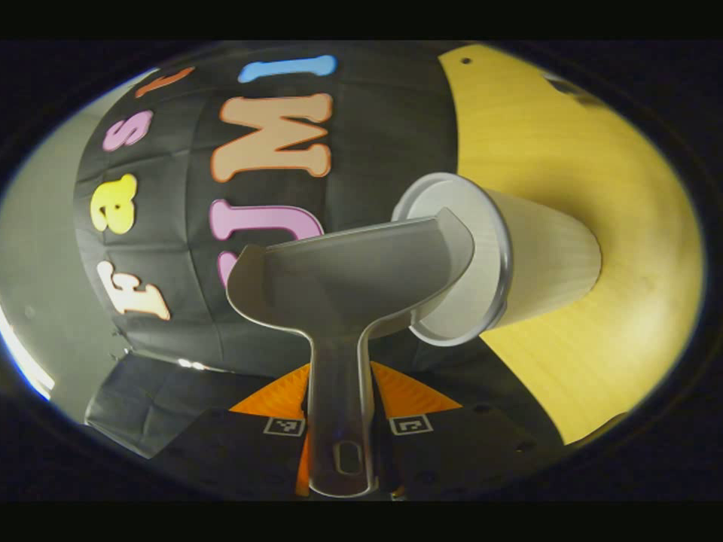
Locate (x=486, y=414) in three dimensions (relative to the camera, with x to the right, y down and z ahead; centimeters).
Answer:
(4.7, 5.8, 6.4)

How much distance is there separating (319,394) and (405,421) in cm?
4.3

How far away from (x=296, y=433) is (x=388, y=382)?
0.055m

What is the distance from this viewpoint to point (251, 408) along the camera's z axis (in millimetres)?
76

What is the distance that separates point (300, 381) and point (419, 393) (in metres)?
0.057

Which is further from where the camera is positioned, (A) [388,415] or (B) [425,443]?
(A) [388,415]

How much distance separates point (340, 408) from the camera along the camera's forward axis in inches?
3.37

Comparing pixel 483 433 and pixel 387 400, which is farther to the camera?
pixel 387 400

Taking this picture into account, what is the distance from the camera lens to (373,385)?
0.331ft

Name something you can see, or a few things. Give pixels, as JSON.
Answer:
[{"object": "grey dustpan", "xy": [351, 274]}, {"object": "white ribbed bin", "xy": [540, 256]}]

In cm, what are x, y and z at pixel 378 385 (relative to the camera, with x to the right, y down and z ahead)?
(0.9, 6.0, 9.9)

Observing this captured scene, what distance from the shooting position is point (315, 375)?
0.335 feet

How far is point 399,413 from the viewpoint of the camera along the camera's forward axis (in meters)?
0.077

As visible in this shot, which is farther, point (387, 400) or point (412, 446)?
point (387, 400)

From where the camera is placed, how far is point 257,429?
0.188ft

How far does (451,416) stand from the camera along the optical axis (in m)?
0.066

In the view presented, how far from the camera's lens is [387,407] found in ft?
0.267
